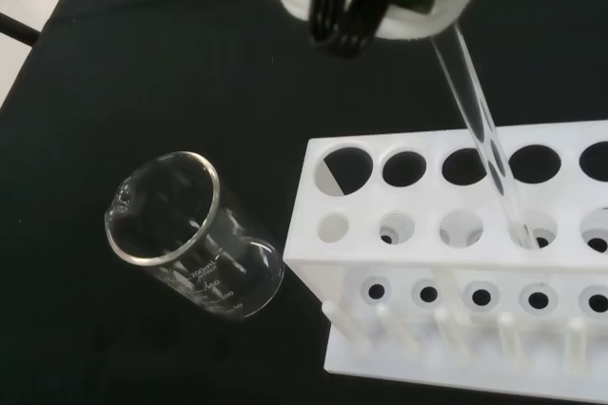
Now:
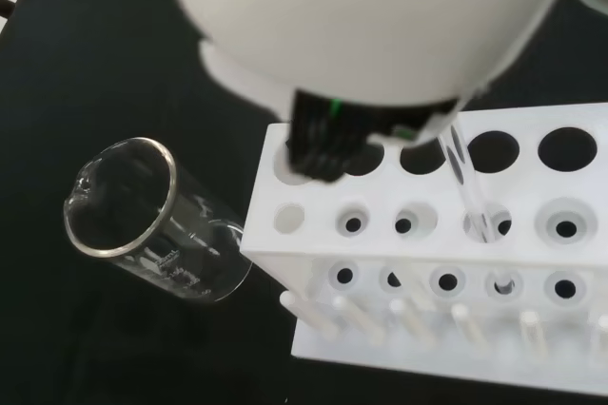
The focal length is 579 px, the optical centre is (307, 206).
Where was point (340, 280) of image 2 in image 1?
[371, 296]
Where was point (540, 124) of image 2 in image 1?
[581, 136]
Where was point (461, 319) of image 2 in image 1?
[507, 327]
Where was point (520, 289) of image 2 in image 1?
[555, 303]
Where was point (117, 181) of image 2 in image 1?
[156, 194]
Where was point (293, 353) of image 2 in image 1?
[326, 367]
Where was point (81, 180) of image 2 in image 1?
[121, 193]
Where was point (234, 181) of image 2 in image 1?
[263, 200]
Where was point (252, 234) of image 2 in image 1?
[296, 242]
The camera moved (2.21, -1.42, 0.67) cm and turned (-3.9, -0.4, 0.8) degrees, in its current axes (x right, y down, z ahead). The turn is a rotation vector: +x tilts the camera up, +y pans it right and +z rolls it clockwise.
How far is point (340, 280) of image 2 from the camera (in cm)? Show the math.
Same point in image 1: (371, 296)
Lens distortion: small
Corrected for the turn = (371, 296) rotated by (3.9, 0.4, -0.8) degrees = (376, 255)
Disparity in x = 376 - 340 = 36 px
Pixels from centre = 376 - 307 = 69 px
Depth = (focal length × move right - pixels from centre × move ahead) / disparity = (579 × 2.21 - 69 × 0.67) / 36 = (1279.59 - 46.23) / 36 = 1233.36 / 36 = 34.3 cm
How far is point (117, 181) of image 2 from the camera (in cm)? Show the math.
Same point in image 1: (156, 194)
Lens distortion: small
Corrected for the turn = (156, 194) rotated by (3.9, 0.4, -0.8) degrees = (159, 157)
Disparity in x = 159 - 117 = 42 px
Pixels from centre = 159 - 307 = -148 px
Depth = (focal length × move right - pixels from centre × move ahead) / disparity = (579 × 2.21 - (-148) × 0.67) / 42 = (1279.59 - (-99.16)) / 42 = 1378.75 / 42 = 32.8 cm
